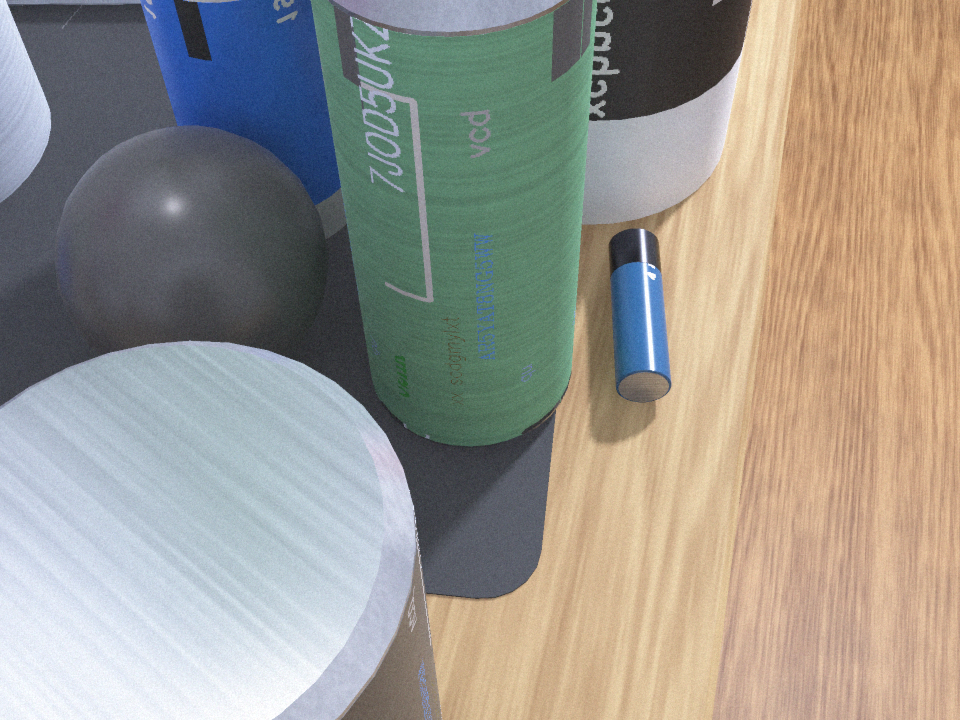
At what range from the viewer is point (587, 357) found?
313 millimetres

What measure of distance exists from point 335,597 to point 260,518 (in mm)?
16

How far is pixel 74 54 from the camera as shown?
396 millimetres

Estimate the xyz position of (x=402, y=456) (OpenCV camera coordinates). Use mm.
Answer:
(-20, 25, 295)

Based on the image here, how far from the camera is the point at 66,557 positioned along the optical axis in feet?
0.513

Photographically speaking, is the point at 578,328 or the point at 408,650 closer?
the point at 408,650

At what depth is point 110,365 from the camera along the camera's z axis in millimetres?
176

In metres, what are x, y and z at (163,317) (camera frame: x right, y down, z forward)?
(-0.072, -0.010, 0.262)

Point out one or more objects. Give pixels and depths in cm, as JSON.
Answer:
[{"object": "battery", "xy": [638, 316], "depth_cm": 30.3}]

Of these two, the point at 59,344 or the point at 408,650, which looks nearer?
the point at 408,650

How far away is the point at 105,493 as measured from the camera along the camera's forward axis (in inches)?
6.39

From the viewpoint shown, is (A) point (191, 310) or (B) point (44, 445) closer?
(B) point (44, 445)

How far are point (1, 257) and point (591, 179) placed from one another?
17.4 cm

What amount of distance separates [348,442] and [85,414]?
0.040 meters

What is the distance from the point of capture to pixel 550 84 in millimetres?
207

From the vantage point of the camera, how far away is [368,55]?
0.655 ft

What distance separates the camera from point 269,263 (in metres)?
0.268
